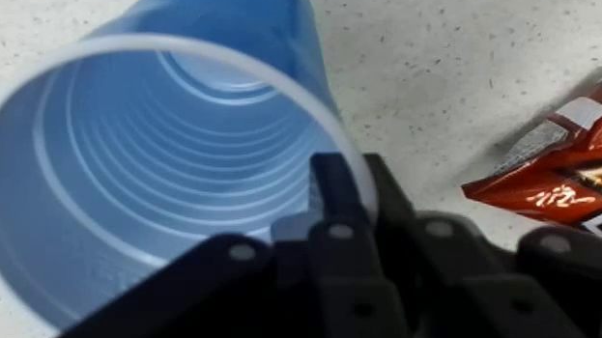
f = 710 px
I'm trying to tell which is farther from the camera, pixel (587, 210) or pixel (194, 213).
Pixel (587, 210)

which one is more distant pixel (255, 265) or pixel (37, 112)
Pixel (37, 112)

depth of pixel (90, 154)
Approx. 20.1 cm

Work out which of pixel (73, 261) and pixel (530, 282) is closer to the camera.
Pixel (530, 282)

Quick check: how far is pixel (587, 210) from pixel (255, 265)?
Approx. 21.4 cm

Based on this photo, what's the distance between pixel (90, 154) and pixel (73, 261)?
Approx. 3.2 cm

